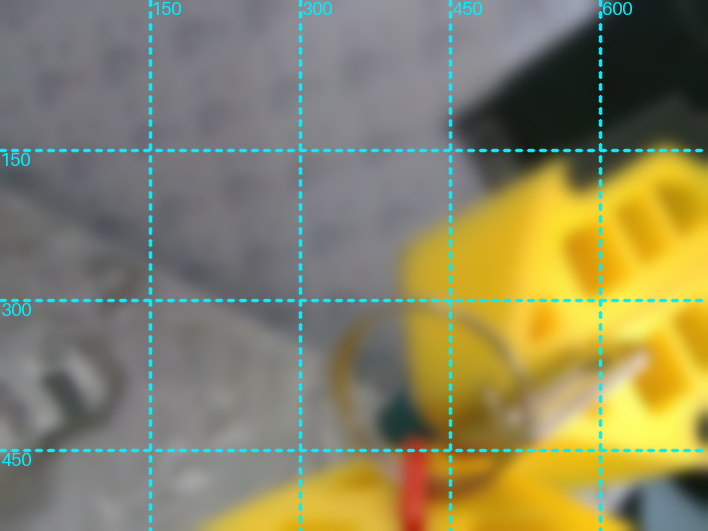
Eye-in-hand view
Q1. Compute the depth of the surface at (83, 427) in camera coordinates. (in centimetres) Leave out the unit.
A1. 53.0

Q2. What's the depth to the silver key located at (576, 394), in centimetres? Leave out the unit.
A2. 7.5

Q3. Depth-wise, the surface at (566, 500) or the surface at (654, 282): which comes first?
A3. surface at (566, 500)

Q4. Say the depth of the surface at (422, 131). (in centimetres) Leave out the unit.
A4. 69.9

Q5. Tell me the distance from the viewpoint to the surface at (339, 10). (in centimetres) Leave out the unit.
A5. 65.8

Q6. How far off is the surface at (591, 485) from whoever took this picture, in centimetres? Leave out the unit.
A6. 9.7

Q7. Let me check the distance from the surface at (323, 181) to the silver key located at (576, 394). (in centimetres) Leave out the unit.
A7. 67.7

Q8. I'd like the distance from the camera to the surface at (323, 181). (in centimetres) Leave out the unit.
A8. 74.0

